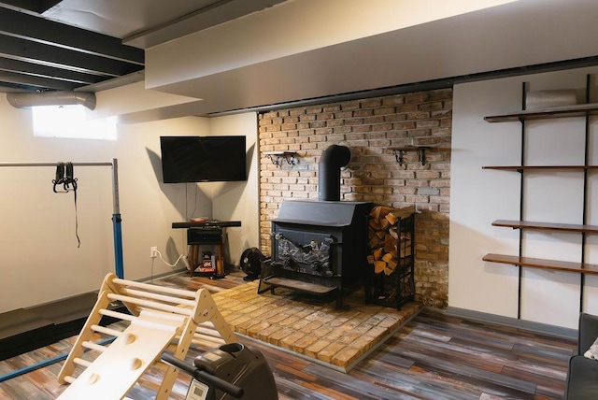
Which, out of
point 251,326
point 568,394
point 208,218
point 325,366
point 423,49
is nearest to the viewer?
point 568,394

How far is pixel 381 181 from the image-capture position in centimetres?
404

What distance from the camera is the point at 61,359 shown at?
291 cm

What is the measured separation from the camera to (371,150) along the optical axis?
161 inches

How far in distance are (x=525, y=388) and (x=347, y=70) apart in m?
2.28

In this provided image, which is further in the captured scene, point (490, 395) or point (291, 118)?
point (291, 118)

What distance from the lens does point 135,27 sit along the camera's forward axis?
7.54ft

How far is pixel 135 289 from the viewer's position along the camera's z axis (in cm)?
290

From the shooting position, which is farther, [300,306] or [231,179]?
[231,179]

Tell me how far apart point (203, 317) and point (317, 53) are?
162 centimetres

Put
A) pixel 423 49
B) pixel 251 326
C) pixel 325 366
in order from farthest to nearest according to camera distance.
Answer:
1. pixel 251 326
2. pixel 325 366
3. pixel 423 49

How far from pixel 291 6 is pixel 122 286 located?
2148 millimetres

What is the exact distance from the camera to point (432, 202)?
3.74m

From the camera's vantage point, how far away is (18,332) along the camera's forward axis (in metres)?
3.09

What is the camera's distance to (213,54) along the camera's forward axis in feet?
7.88

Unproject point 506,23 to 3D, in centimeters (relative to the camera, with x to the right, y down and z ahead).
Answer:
(90, -76, 169)

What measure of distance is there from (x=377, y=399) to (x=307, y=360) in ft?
2.12

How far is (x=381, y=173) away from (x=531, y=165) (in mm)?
1344

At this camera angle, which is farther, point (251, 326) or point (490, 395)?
point (251, 326)

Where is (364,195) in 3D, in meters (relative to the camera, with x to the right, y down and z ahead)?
(0.71, -0.05, 4.18)

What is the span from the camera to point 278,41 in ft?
6.92

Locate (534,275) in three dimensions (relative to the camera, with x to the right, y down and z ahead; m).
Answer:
(1.96, 0.62, 3.24)

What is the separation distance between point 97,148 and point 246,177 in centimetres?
177
